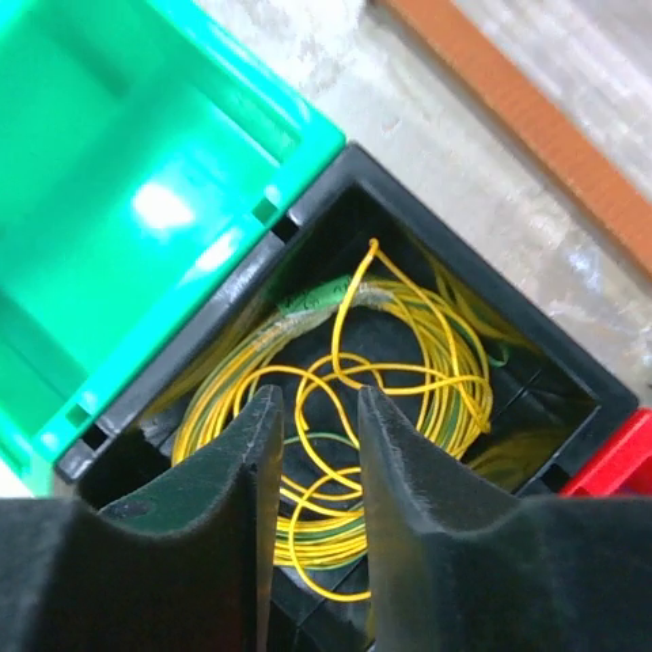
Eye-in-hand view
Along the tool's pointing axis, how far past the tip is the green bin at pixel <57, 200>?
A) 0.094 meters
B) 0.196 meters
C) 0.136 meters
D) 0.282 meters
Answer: C) 0.136 meters
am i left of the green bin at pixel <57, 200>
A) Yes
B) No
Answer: B) No
